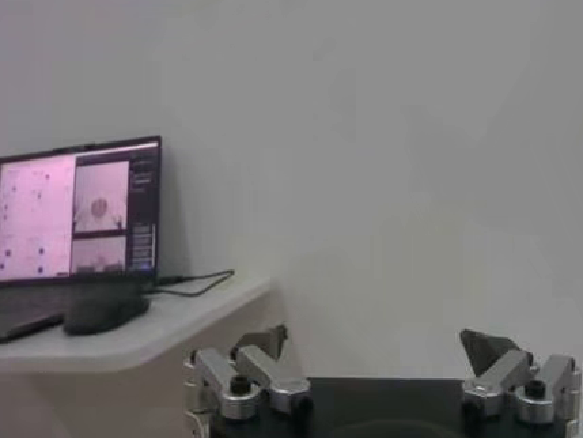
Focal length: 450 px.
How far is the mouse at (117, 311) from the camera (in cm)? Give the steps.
Actual size ≈ 9.5 cm
Edges: (64, 322), (148, 306)
Apparent size = √((148 - 64)² + (322 - 306)²) = 86 px
Depth = focal length × actual size / apparent size = 450 × 9.5 / 86 = 49.7 cm
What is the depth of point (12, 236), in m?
0.808
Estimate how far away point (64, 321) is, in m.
0.495
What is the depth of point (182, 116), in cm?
76.9
